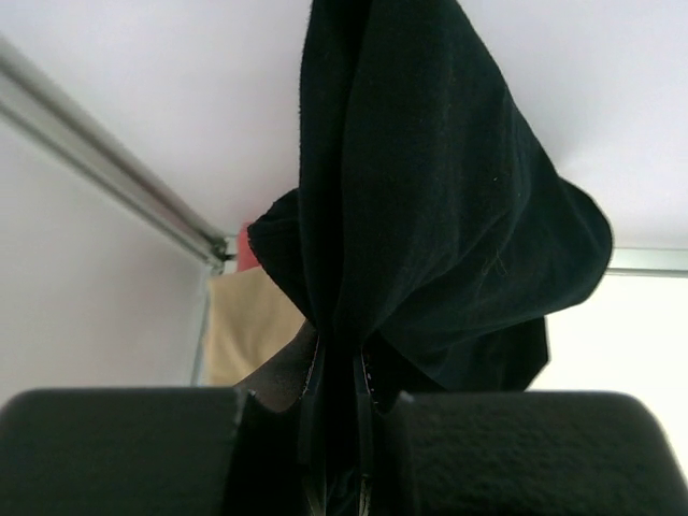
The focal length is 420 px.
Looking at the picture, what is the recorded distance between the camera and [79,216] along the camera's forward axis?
1.018 ft

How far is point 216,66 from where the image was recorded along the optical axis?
9.21 inches

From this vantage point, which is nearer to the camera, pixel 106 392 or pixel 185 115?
pixel 106 392

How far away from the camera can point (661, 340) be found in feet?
1.237

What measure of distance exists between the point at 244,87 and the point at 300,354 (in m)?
0.202

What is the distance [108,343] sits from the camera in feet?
1.144

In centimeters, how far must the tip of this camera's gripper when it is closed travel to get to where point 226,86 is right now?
17.2

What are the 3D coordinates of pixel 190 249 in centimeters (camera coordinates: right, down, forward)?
(-17.2, -1.6, 46.5)

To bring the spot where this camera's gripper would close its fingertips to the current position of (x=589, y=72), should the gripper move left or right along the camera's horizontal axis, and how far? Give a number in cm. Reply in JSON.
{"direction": "right", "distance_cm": 12.5}

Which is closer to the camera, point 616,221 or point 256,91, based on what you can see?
point 256,91

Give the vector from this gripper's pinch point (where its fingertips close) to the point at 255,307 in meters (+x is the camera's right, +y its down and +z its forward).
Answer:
(-0.076, 0.020, 0.212)

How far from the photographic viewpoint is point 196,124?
0.288m

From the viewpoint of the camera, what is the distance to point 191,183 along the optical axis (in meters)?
0.372

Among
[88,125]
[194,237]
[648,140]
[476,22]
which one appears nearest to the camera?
[476,22]

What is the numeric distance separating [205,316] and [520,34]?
398 millimetres

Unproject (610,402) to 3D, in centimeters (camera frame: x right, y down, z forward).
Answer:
(2.1, 1.1, 3.3)

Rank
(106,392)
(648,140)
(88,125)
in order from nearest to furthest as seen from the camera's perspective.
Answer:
1. (106,392)
2. (648,140)
3. (88,125)

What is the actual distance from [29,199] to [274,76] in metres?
0.179

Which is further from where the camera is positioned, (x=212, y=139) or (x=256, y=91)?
(x=212, y=139)

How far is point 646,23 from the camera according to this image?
7.22 inches

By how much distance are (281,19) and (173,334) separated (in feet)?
1.122

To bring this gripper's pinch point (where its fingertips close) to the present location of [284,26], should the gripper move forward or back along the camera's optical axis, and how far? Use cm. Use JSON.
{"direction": "forward", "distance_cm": 5.4}

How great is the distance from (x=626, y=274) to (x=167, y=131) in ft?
1.388

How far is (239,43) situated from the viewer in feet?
0.709

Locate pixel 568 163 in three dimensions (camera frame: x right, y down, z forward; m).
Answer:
(0.154, -0.070, 0.290)

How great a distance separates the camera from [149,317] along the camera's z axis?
0.402 metres

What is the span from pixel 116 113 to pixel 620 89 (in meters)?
0.307
